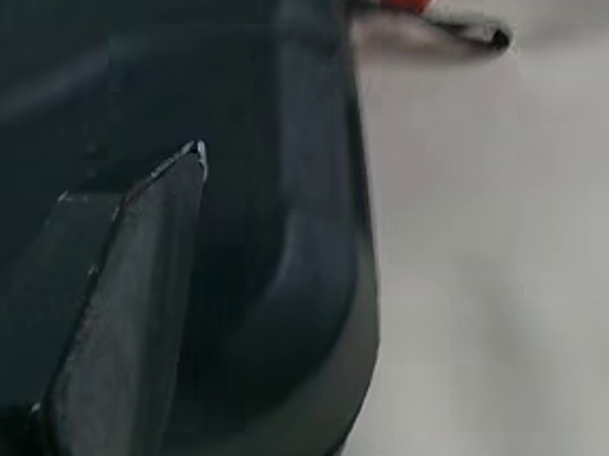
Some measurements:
| less depth (the spot at pixel <390, 41> vs the spot at pixel <284, 367>) | spot at pixel <284, 367> |
| the spot at pixel <518, 58> depth estimate (cm) | 18.4 |
| more remote of the spot at pixel <54, 143> and the spot at pixel <79, 399> | spot at pixel <54, 143> |
| depth reading for the spot at pixel <109, 284> (cm) | 7.3 |
| camera range to the spot at pixel <461, 427> (cm) | 14.8 |
